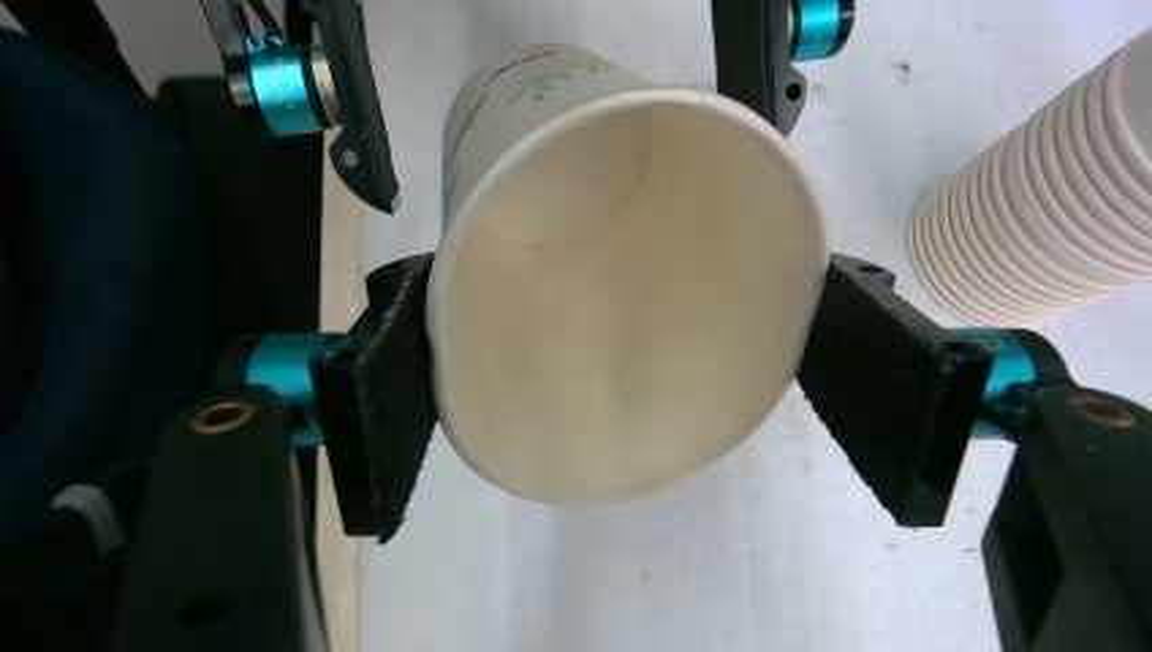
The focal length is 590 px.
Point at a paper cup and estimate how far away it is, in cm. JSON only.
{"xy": [626, 286], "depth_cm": 13.8}
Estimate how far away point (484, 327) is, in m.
0.113
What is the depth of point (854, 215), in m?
0.262
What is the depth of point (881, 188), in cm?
26.8
